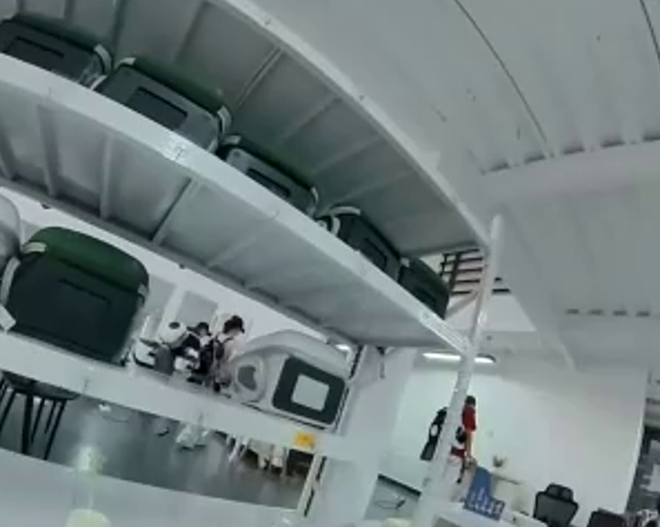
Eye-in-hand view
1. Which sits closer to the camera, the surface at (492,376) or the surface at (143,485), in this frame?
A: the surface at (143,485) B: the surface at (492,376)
A
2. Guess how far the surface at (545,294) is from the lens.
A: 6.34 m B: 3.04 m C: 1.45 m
B
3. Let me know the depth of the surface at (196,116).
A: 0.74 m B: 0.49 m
A
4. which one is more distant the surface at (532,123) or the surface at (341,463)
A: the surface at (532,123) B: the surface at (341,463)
A
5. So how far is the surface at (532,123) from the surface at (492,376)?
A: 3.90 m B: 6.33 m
A
